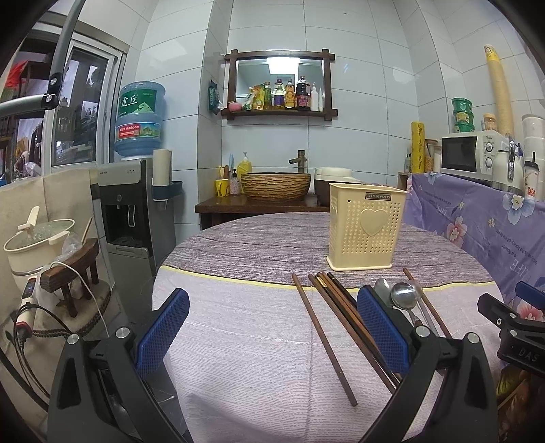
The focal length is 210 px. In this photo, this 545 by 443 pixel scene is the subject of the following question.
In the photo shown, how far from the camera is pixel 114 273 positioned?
2.949 feet

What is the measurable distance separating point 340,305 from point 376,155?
4.473 feet

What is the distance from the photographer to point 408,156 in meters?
1.230

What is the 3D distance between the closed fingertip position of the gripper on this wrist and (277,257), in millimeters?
301

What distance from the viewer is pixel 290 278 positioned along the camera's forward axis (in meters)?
0.352

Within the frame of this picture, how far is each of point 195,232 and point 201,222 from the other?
0.233ft

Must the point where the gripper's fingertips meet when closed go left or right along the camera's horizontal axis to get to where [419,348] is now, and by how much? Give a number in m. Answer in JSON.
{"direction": "right", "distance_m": 0.053}

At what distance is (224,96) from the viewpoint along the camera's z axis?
48.55 inches

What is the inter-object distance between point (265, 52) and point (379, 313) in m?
1.631

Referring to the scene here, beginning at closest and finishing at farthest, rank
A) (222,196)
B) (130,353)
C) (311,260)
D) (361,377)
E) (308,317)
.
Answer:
(130,353) < (361,377) < (308,317) < (311,260) < (222,196)

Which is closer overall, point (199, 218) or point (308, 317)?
point (308, 317)

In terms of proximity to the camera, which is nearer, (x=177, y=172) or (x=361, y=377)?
(x=361, y=377)

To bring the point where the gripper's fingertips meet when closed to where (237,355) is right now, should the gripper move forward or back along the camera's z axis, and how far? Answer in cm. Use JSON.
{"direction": "forward", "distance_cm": 6.1}

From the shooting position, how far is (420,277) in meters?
0.323

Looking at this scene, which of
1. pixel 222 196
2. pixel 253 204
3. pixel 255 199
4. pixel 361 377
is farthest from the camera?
pixel 222 196

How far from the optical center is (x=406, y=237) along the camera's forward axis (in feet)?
1.740

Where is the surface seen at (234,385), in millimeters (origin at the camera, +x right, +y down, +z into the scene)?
(-36, 146, 152)

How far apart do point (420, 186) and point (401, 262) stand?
3.112 feet

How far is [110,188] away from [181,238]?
0.503 metres

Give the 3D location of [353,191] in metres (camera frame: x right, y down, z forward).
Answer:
(0.133, -0.062, 0.324)

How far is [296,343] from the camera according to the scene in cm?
20.9

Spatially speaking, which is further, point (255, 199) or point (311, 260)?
point (255, 199)

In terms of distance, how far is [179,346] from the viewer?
0.192 meters

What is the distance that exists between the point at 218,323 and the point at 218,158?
1.270m

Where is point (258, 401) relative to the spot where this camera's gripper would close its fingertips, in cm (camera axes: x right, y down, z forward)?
(-1.2, 11.6, 0.5)

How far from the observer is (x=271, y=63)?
1.153 metres

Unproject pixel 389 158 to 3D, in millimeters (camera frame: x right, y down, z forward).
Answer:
(846, -507, 1291)
